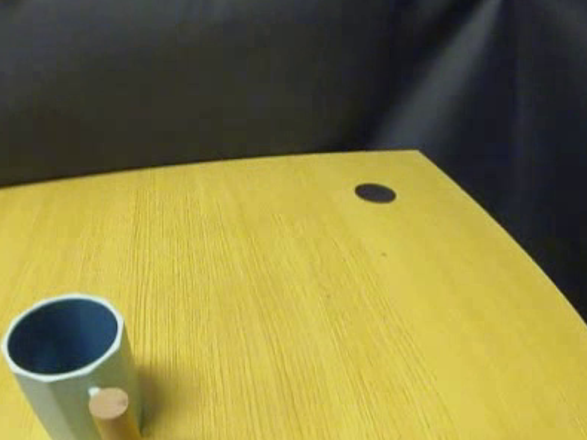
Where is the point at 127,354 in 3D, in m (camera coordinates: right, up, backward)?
(-0.092, -0.087, -0.250)

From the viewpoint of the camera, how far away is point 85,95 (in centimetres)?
59.8

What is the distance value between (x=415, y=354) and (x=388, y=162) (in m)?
0.400

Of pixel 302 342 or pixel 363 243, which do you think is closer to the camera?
pixel 302 342

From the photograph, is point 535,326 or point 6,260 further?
point 6,260

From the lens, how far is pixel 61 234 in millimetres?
505

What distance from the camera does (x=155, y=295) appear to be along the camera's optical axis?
0.413m

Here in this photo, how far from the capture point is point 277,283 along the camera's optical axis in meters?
0.437

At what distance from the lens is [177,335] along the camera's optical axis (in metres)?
0.370

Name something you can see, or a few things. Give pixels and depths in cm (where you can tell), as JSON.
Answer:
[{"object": "cup", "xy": [69, 370]}, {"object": "wooden desktop", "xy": [366, 363], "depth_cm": 35.3}]

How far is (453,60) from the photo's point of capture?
2.344 feet

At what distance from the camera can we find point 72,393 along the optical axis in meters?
0.218

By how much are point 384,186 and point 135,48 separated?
383 millimetres

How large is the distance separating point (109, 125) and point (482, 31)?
62.7 cm

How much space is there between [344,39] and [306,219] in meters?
0.326

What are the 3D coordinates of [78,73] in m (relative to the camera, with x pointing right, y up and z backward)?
(-0.273, 0.237, -0.580)

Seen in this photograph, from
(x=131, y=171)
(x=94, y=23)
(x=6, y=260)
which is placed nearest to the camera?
(x=6, y=260)

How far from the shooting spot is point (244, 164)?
26.89 inches
